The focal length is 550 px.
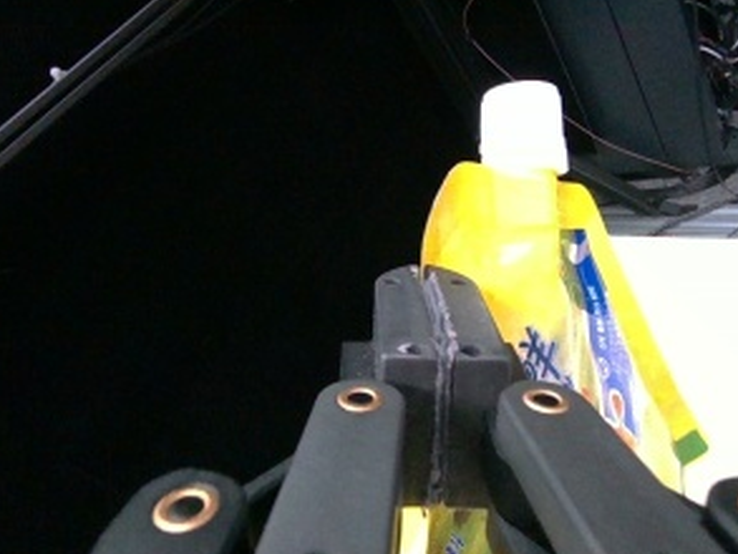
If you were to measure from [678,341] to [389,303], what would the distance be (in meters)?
0.322

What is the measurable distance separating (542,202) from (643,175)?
1.459 metres

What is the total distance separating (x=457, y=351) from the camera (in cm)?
8.2

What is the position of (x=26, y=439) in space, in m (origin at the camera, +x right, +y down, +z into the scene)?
(-0.536, 0.254, 0.847)

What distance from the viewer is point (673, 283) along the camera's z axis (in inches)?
15.28

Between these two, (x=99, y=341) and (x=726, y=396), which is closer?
(x=726, y=396)

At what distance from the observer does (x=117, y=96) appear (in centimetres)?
85.6

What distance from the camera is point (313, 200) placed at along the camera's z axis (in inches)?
43.71

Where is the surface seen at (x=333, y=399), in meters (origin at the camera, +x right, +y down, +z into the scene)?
(-0.005, 0.016, 0.073)

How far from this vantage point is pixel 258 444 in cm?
109.2

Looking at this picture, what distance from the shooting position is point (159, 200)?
0.922 metres

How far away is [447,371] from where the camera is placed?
0.267ft

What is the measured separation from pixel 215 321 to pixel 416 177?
0.577m

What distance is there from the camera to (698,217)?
1.303m

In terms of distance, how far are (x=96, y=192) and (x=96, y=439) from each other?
40.9cm

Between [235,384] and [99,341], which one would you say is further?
[235,384]

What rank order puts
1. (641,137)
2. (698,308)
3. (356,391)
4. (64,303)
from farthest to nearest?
(641,137)
(64,303)
(698,308)
(356,391)

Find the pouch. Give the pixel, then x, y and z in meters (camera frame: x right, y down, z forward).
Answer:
(522, 243), at (0.036, -0.008, 0.128)
